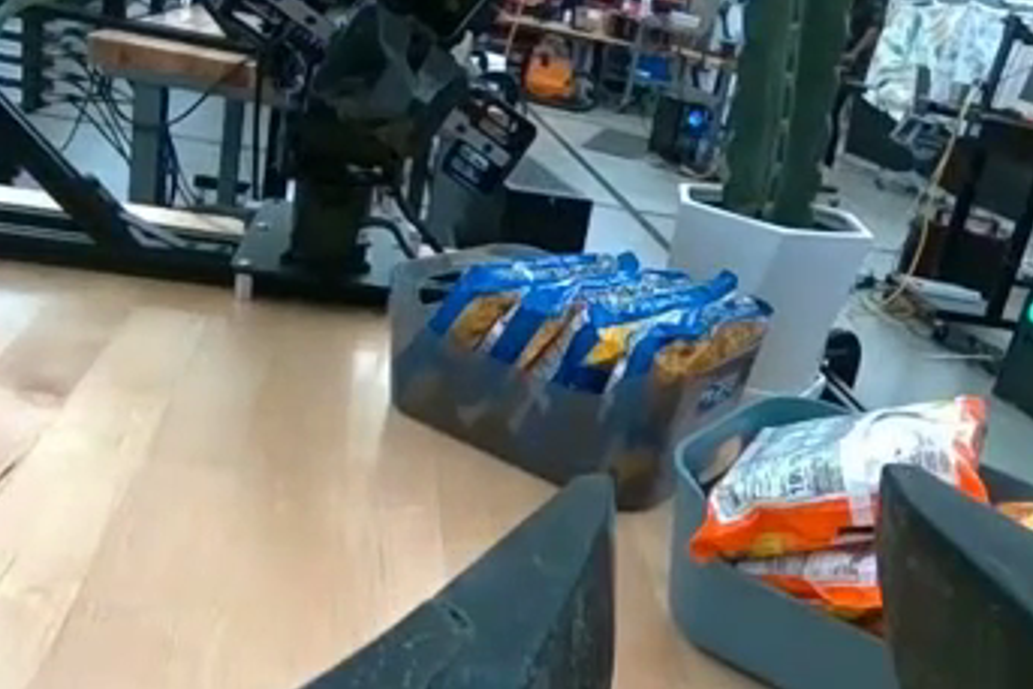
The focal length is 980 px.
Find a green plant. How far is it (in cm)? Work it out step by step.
Position in the image: (784, 82)
Endpoints: (743, 43), (839, 55)
Size in the image = sqrt((839 - 743)^2 + (55 - 43)^2) = 97 px
True size: about 6.3 cm
Depth = focal length * true size / size in the image = 980 * 6.3 / 97 = 63.6 cm
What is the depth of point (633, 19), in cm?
493.6
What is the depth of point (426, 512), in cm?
48.1
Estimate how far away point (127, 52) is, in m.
1.61
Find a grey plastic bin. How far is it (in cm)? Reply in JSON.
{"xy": [817, 657], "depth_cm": 38.3}
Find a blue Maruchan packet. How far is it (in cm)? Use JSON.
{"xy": [492, 290], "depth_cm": 52.5}
